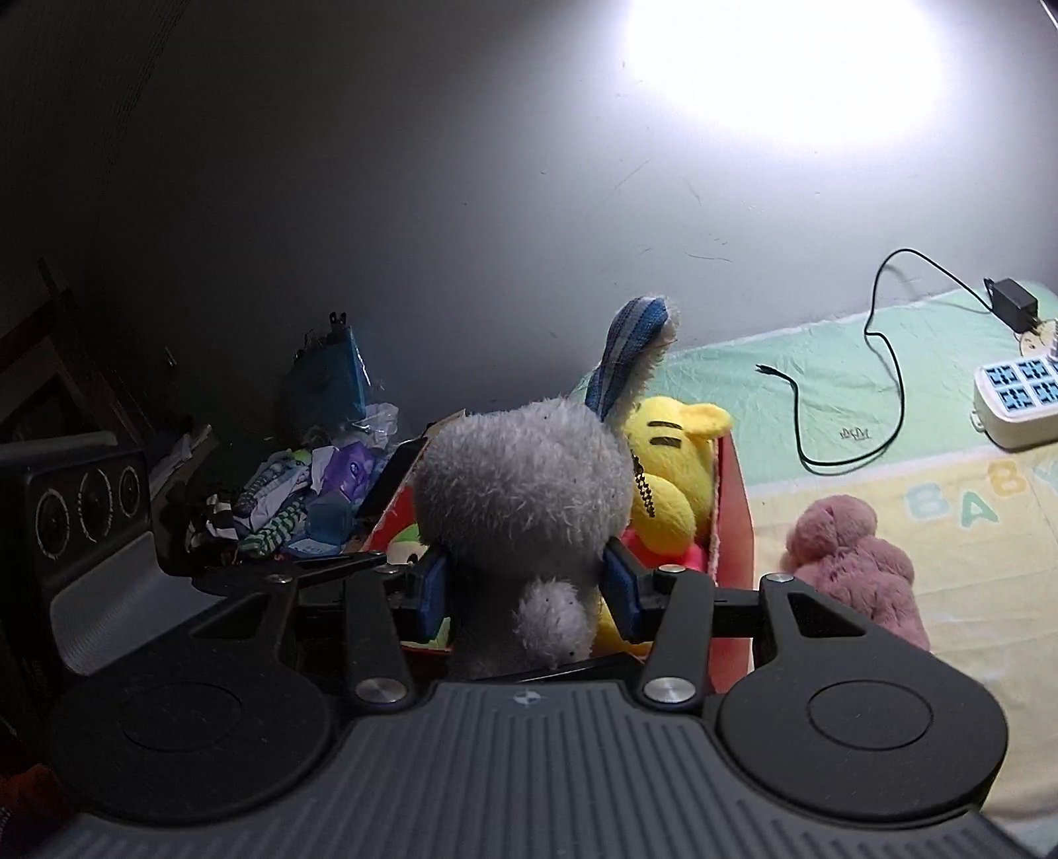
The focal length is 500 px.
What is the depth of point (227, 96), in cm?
71.9
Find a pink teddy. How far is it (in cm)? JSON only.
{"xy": [835, 553], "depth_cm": 28.1}
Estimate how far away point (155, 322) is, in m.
1.328
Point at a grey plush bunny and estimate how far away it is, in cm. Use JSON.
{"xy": [523, 493], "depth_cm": 12.1}
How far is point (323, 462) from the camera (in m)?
0.884
